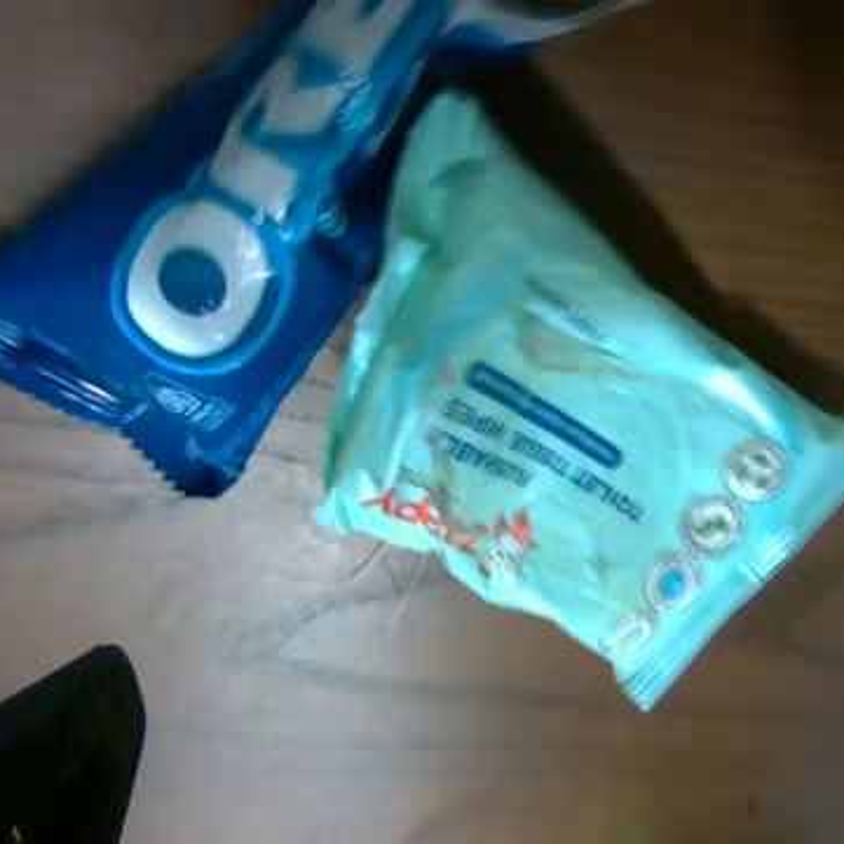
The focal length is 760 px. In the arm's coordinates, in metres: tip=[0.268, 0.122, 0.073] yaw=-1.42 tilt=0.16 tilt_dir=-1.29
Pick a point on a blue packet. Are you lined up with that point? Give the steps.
Blue packet: at (153, 308)
Spot straight below the gripper: (454, 503)
Gap right in the image ≈ -0.046 m
Gap up in the image ≈ 0.038 m
Image right, in the arm's axes = (cos(yaw), sin(yaw)) = (cos(-1.42), sin(-1.42)) = (0.150, -0.989)
Image up, in the arm's axes = (-sin(yaw), cos(yaw)) = (0.989, 0.150)
Move = gap right · image right + gap up · image up = -0.046 · (0.150, -0.989) + 0.038 · (0.989, 0.150) = (0.031, 0.051) m
New position = tip + move = (0.268, 0.122) + (0.031, 0.051) = (0.299, 0.173) m
Length of the move = √(0.031² + 0.051²) = 0.060 m
Lined up (within 0.02 m)? 0.060 ≥ 0.02, so no
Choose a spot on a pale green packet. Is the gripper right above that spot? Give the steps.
Pale green packet: at (568, 446)
Spot straight below the gripper: (454, 503)
Gap right in the image ≈ 0.024 m
Gap up in the image ≈ 0.004 m
Image right, in the arm's axes = (cos(yaw), sin(yaw)) = (cos(-1.42), sin(-1.42)) = (0.150, -0.989)
Image up, in the arm's axes = (-sin(yaw), cos(yaw)) = (0.989, 0.150)
Move = gap right · image right + gap up · image up = 0.024 · (0.150, -0.989) + 0.004 · (0.989, 0.150) = (0.008, -0.023) m
New position = tip + move = (0.268, 0.122) + (0.008, -0.023) = (0.276, 0.099) m
Length of the move = √(0.008² + (-0.023)²) = 0.024 m
Lined up (within 0.02 m)? 0.024 ≥ 0.02, so no
